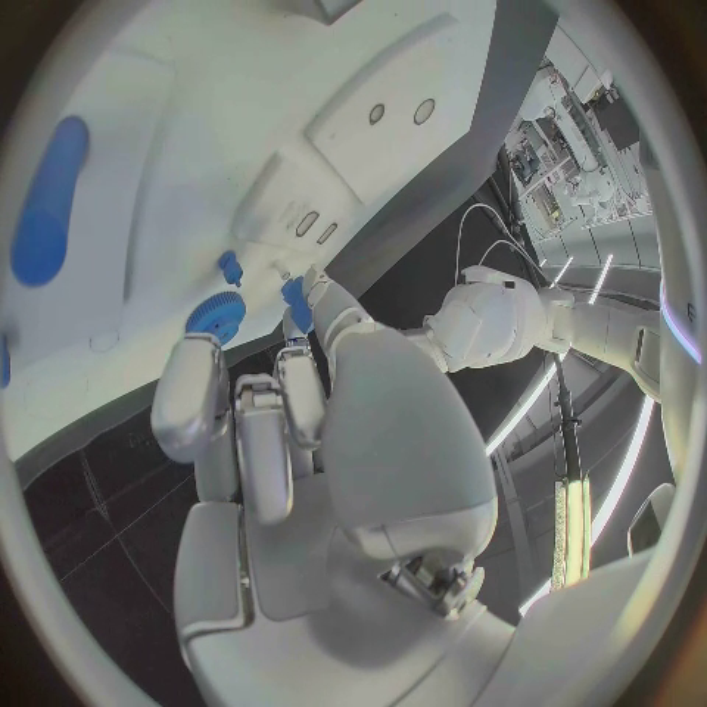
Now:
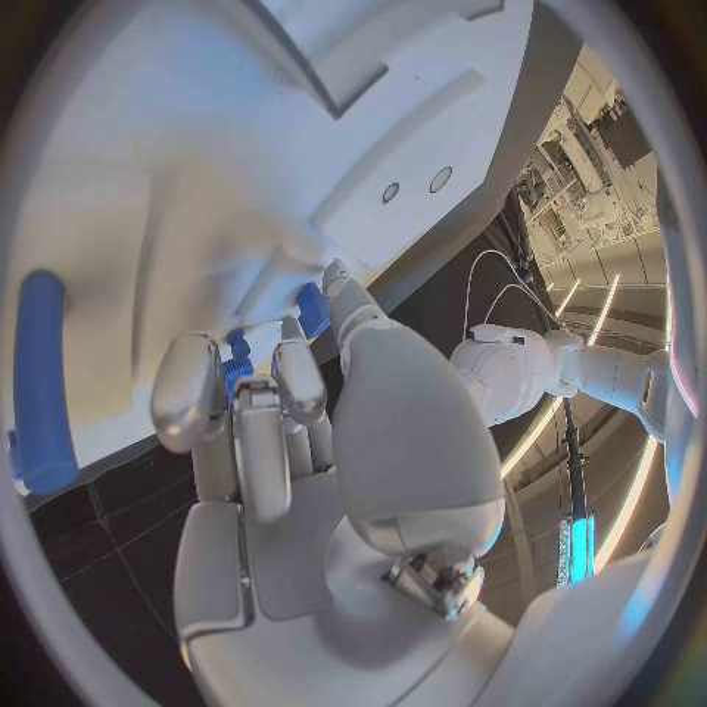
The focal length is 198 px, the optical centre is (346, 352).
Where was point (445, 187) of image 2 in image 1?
[429, 122]
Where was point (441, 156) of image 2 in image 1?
[423, 87]
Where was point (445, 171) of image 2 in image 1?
[428, 103]
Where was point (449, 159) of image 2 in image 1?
[431, 92]
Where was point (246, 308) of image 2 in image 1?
[240, 221]
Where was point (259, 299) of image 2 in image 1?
[253, 211]
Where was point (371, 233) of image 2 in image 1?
[360, 157]
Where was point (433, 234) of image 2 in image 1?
[422, 181]
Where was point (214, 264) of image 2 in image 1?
[213, 163]
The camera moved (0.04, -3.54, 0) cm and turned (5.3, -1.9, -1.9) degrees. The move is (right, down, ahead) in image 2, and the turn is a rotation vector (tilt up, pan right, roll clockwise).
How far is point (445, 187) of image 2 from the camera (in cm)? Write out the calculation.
Same point in image 1: (429, 122)
Lens distortion: too large to triangulate
Depth ≈ 12.8 cm
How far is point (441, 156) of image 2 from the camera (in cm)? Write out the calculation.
Same point in image 1: (423, 87)
Lens distortion: too large to triangulate
Depth ≈ 9.0 cm
